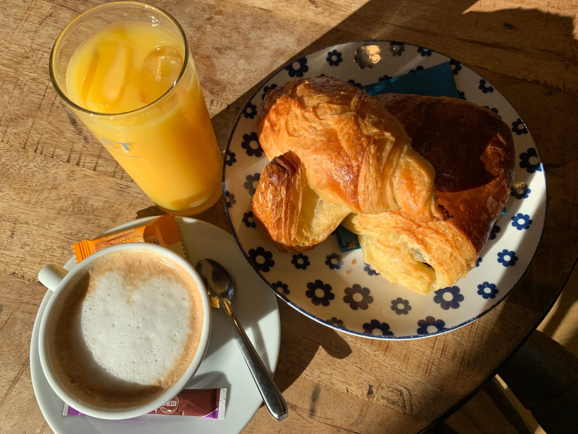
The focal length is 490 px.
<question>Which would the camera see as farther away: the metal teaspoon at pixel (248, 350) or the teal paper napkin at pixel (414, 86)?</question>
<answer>the teal paper napkin</answer>
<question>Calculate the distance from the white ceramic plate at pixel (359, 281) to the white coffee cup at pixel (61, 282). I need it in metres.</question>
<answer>roughly 0.188 metres</answer>
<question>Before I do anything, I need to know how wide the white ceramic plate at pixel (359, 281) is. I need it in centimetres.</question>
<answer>roughly 21.6 centimetres</answer>
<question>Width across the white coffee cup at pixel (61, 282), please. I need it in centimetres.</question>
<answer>roughly 10.2 centimetres</answer>
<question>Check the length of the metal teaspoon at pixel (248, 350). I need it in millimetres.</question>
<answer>roughly 112 millimetres</answer>
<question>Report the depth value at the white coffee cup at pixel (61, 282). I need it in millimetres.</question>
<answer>roughly 286 millimetres</answer>
